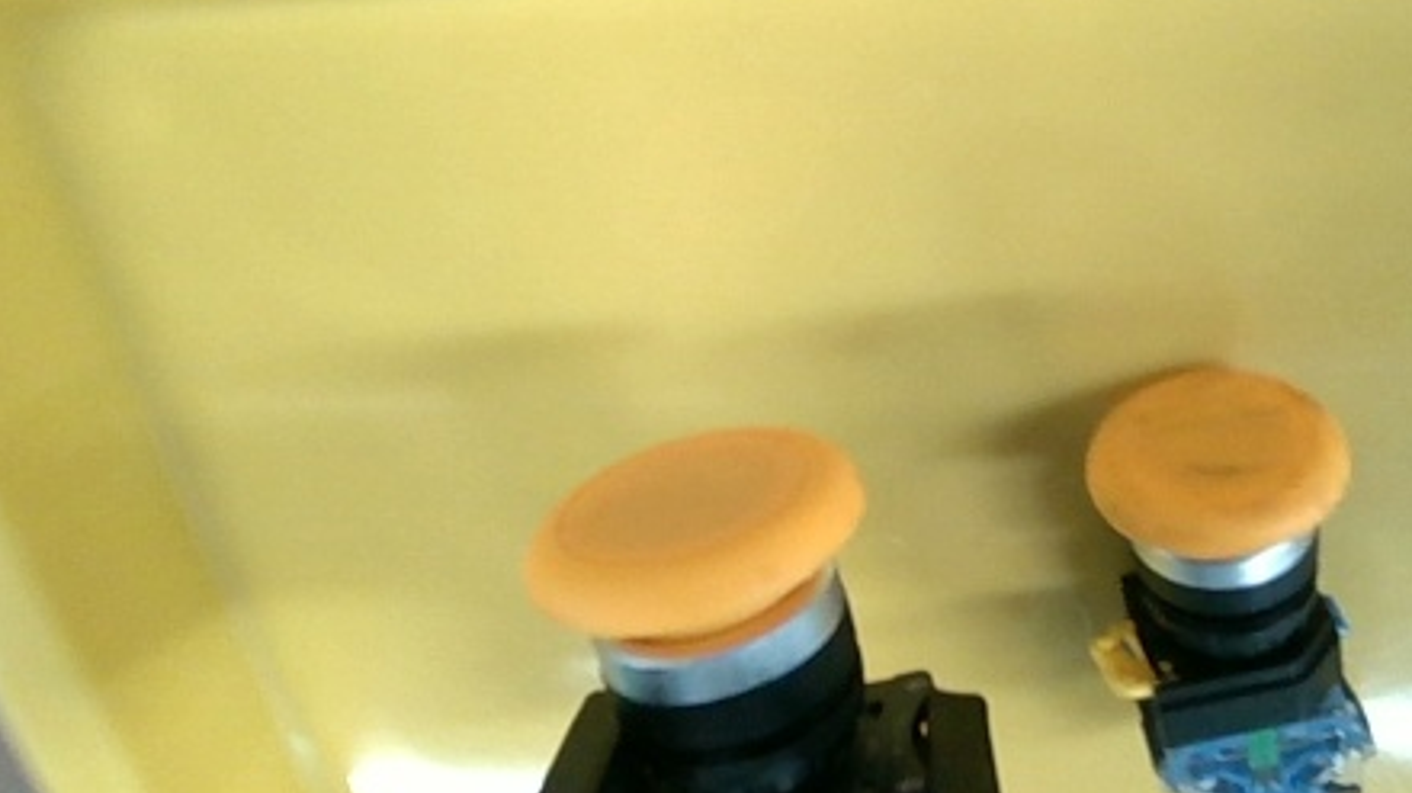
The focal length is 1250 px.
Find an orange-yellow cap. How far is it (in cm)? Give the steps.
Position in the image: (1211, 463)
Endpoints: (1089, 462), (1349, 462)
Size in the image = 1349 − 1089 = 260 px
Real size ≈ 3.9 cm
Depth = focal length × real size / size in the image = 1250 × 3.9 / 260 = 18.8 cm
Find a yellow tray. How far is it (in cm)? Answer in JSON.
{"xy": [322, 184], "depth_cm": 18.2}
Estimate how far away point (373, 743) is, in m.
0.237
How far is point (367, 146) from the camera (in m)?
0.180
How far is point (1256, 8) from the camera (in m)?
0.178
